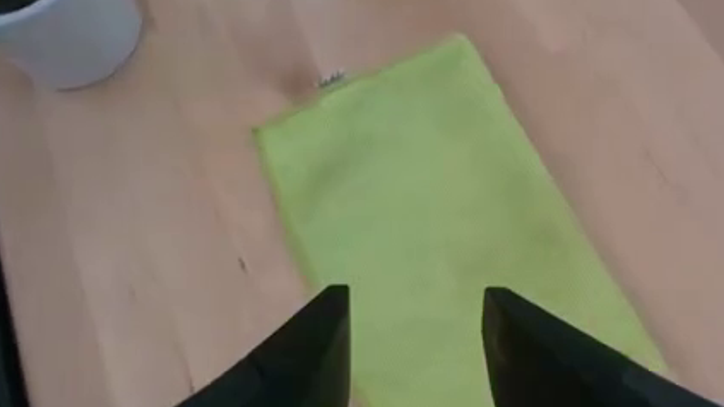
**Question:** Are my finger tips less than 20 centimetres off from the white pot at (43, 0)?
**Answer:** no

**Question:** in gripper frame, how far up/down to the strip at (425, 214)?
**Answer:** 6.3 centimetres down

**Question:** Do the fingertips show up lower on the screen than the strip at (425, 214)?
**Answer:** yes

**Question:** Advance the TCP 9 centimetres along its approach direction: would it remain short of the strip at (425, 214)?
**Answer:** yes

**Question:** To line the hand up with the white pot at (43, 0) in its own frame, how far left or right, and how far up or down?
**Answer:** 19.9 centimetres left / 5.9 centimetres up

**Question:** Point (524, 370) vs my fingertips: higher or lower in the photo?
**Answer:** lower

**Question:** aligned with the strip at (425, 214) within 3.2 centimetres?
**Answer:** no

